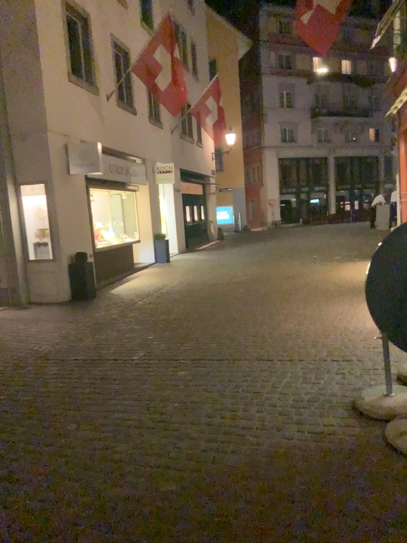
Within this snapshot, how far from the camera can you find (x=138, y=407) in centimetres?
364

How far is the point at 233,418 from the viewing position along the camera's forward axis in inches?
128

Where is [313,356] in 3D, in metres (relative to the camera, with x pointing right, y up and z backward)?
(1.05, -0.86, -4.25)

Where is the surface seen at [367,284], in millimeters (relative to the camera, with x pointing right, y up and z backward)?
(1113, -127, -3049)

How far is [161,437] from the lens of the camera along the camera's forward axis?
10.2 ft

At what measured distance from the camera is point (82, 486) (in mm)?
2645

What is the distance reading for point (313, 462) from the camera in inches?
101

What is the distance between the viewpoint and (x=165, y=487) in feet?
8.25

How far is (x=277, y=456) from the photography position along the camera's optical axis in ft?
8.77

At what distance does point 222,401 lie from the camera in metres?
3.57

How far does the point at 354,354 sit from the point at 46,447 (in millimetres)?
2706

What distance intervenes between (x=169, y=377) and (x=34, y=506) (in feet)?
6.11

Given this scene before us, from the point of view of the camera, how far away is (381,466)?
2.46 m

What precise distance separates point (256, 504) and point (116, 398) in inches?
74.3

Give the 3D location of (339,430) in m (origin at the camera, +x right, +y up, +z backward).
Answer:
(0.87, -1.05, -2.87)
